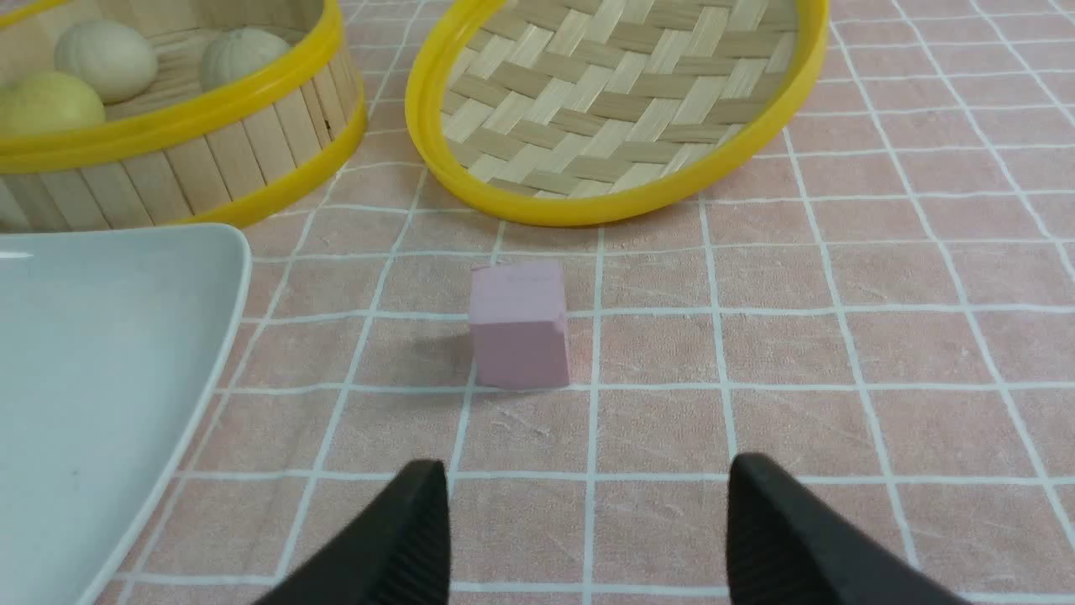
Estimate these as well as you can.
### Would you mind estimating how wide the pink cube is? (in cm) A rough figure will do.
The pink cube is approximately 3 cm in width.

### which one closer to camera, the pink cube or the yellow bun at (50, 103)?
From the camera's viewpoint, the closer of the pink cube and the yellow bun at (50, 103) is the pink cube.

